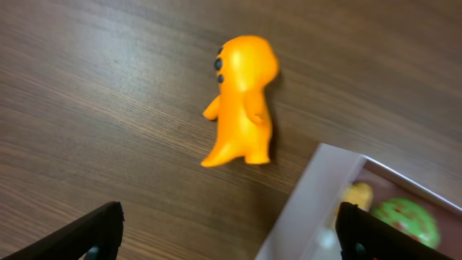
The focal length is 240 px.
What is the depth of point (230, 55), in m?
0.240
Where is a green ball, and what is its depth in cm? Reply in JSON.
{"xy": [403, 214], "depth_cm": 26.4}
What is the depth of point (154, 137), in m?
0.299
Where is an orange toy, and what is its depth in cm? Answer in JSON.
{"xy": [246, 62], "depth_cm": 23.7}
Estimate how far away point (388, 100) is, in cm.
31.0
